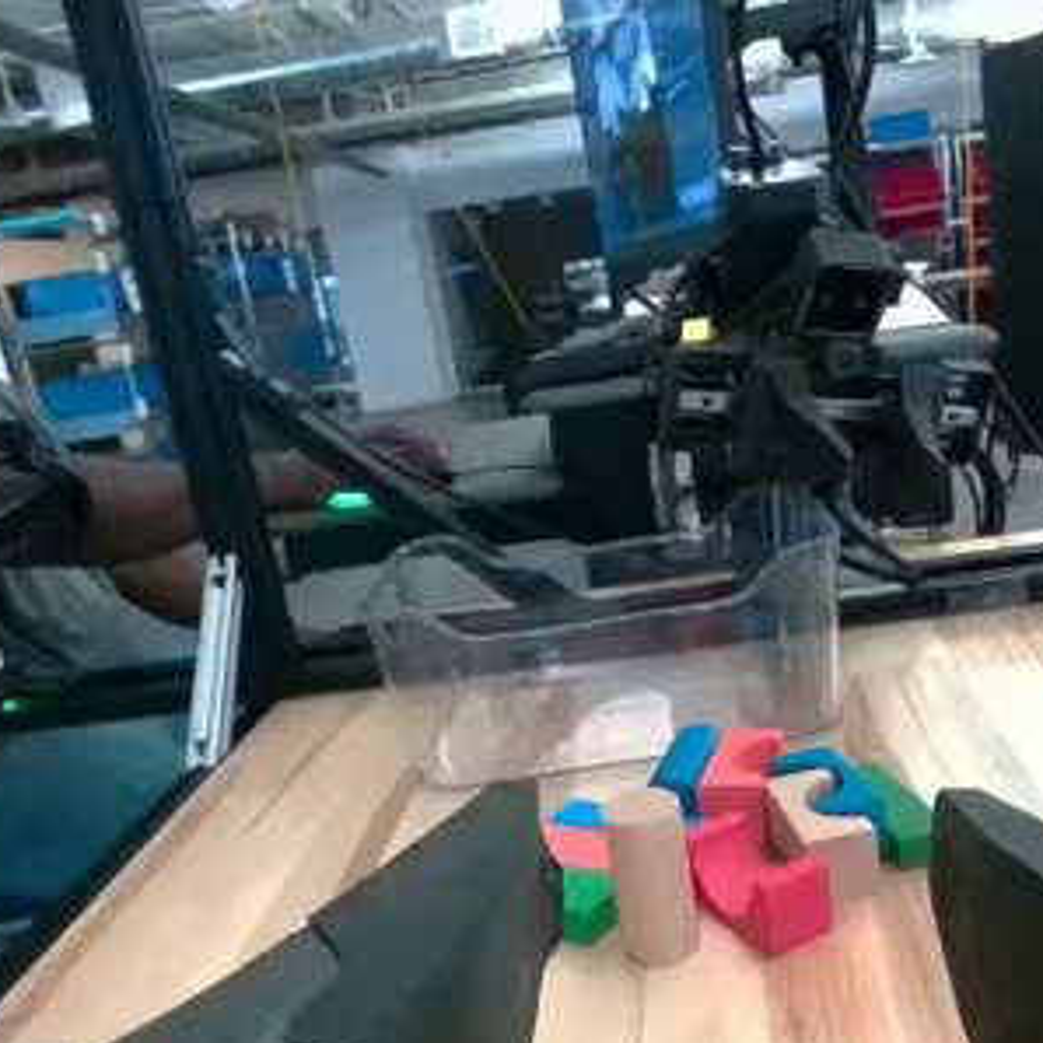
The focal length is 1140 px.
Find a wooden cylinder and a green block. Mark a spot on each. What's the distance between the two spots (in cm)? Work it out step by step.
Wooden cylinder: at (645, 838), depth ≈ 40.9 cm
Green block: at (593, 911), depth ≈ 43.8 cm
Gap in the image plane ≈ 3.9 cm
Depth gap = 43.8 − 40.9 = 2.9 cm
Straight-line distance = √(gap in the image plane² + depth gap²) = √(3.9² + 2.9²) = 4.9 cm
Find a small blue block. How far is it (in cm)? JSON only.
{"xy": [684, 757], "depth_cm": 50.5}
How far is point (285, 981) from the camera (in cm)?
6.8
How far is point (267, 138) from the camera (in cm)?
393.0
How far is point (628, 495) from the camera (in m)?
1.095
